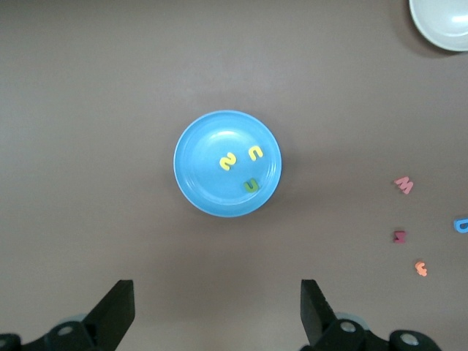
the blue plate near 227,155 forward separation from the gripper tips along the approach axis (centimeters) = 37
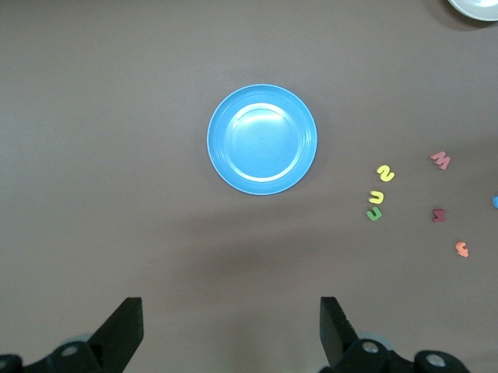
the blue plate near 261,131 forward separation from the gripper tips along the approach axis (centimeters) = 40
